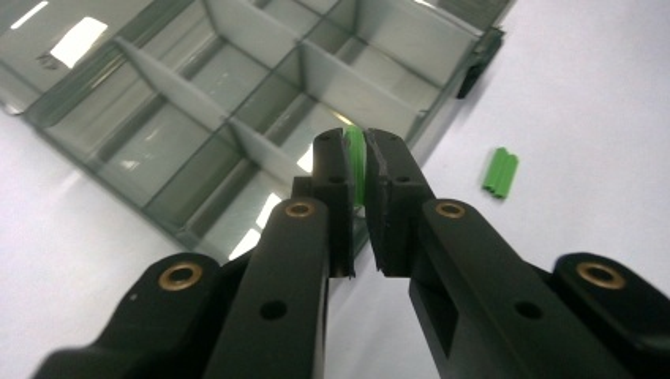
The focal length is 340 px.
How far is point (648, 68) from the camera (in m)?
0.205
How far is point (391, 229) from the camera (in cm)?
8.3
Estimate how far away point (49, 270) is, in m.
0.155
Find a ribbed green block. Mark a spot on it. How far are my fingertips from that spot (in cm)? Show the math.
Where the fingertips would meet: at (350, 174), depth ≈ 10.8 cm
Ribbed green block: at (500, 171), depth ≈ 17.5 cm
Ahead = object depth - fingertip depth = 17.5 - 10.8 = 6.7 cm
Right of the fingertips ≈ 8.0 cm
Down from the fingertips ≈ -0.5 cm
Distance = √(ahead² + right² + down²) = √(6.7² + 8.0² + (-0.5)²) = 10.4 cm
